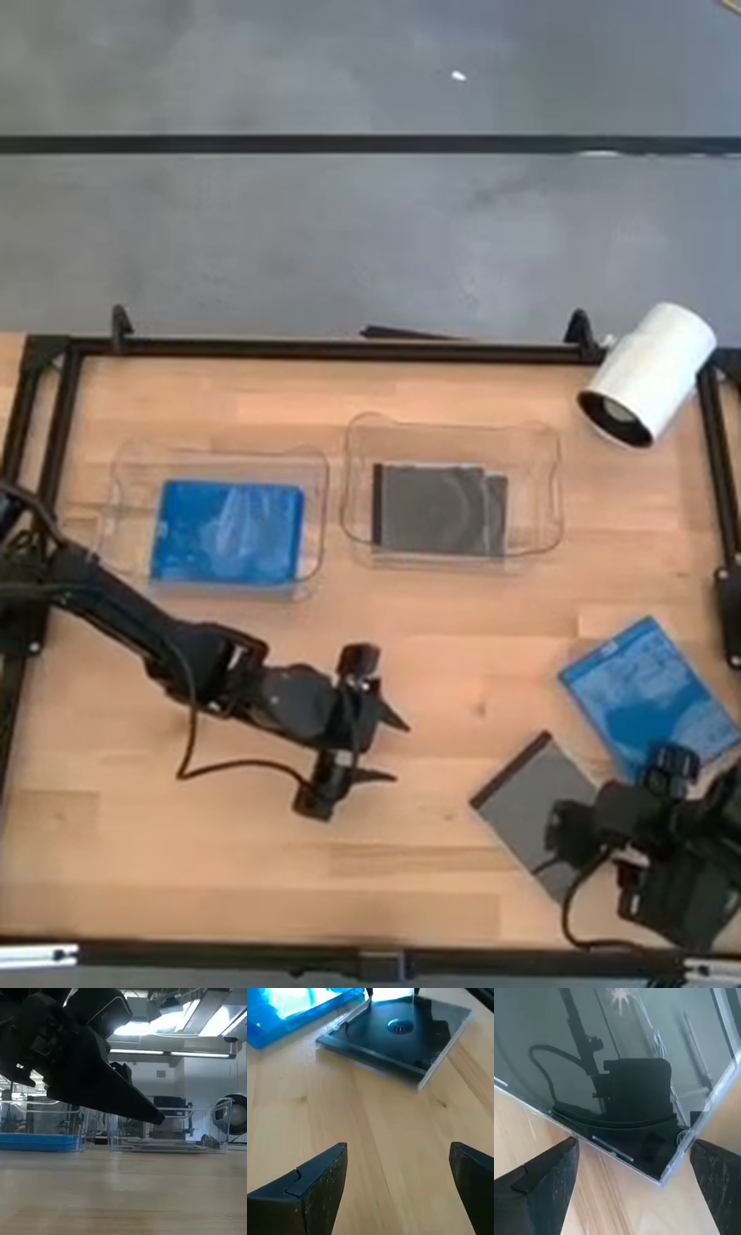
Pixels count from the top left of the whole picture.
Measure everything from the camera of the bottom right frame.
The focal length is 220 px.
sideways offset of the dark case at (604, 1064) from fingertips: left: 1.7 cm
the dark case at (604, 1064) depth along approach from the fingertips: 1.0 cm
